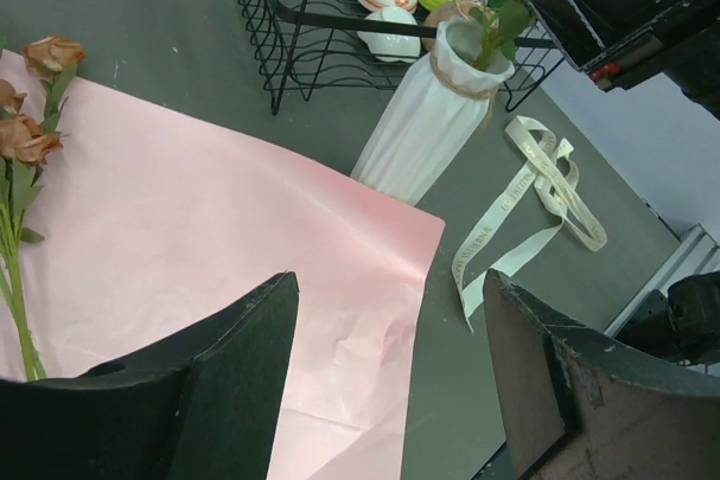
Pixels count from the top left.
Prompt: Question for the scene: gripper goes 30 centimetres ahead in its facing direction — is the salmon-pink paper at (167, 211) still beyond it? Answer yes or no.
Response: No.

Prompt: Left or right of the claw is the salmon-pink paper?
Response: left

